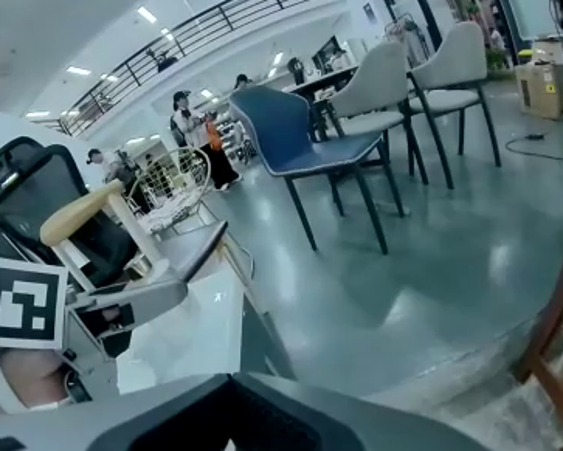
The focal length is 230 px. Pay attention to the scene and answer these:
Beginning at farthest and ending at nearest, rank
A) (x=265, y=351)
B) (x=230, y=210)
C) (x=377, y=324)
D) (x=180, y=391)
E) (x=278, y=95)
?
(x=230, y=210), (x=278, y=95), (x=377, y=324), (x=265, y=351), (x=180, y=391)

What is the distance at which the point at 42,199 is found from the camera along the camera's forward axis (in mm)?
703

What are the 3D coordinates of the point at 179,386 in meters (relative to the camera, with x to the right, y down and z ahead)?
(-0.039, 0.064, 0.073)

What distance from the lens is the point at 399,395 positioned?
0.491m

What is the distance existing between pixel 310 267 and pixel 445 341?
0.623 m

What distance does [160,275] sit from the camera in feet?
0.742

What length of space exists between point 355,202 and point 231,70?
5157mm

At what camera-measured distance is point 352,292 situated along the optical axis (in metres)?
0.862

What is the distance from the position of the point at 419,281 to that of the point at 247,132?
0.870 m

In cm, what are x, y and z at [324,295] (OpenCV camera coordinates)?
(17.4, 26.6, 89.3)

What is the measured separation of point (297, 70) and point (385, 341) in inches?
106.81

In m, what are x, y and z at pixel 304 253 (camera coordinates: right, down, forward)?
(0.119, 0.139, 1.195)

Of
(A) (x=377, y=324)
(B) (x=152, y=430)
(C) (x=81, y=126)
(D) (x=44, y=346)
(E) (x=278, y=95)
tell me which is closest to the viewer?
(B) (x=152, y=430)

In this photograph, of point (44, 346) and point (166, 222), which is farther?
point (166, 222)

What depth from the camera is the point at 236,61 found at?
4835 millimetres

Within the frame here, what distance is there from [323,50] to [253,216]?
6.100m

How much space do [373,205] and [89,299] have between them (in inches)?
36.62

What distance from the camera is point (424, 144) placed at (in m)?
1.931

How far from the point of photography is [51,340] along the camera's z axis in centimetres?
10.4

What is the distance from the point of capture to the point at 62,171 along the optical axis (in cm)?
72.2

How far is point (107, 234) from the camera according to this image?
3.070ft

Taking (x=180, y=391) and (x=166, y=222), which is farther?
(x=166, y=222)

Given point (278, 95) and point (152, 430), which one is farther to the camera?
point (278, 95)
